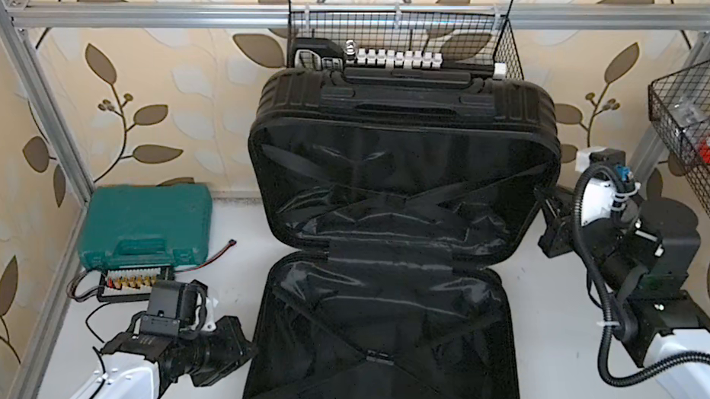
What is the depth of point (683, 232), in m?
0.582
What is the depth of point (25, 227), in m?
1.055
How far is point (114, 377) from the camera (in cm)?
57.4
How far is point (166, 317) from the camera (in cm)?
69.6
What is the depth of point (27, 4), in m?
0.935
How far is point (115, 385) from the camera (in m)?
0.563
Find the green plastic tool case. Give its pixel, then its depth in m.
(124, 226), 1.133 m
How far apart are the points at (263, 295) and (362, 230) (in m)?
0.225
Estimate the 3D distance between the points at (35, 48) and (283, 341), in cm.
69.0
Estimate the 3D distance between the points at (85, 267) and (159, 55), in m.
0.429
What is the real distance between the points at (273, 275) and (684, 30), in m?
0.835
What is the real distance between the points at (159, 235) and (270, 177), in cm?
36.8
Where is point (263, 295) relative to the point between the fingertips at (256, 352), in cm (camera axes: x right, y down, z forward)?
0.5, -8.3, 6.8
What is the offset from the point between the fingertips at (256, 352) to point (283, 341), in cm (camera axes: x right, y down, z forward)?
3.4, 0.2, 11.6
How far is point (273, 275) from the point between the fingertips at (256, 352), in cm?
16.1
